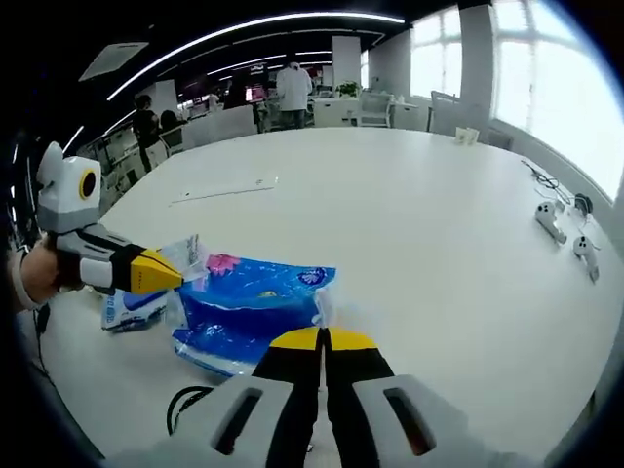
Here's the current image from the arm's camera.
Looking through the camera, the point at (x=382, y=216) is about 31.5 cm away.
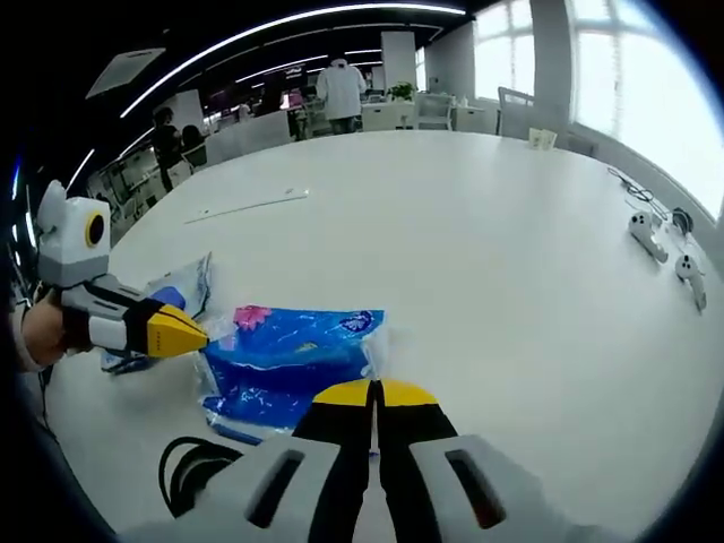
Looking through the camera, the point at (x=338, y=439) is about 6.4 cm away.
